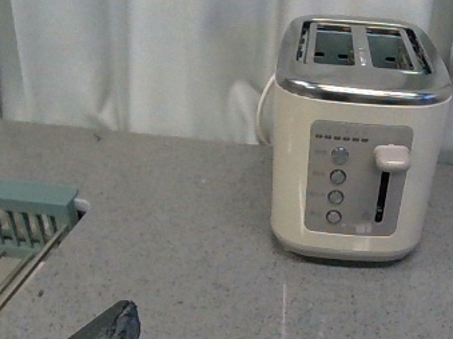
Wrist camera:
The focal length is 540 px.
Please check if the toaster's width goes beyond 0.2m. Nope.
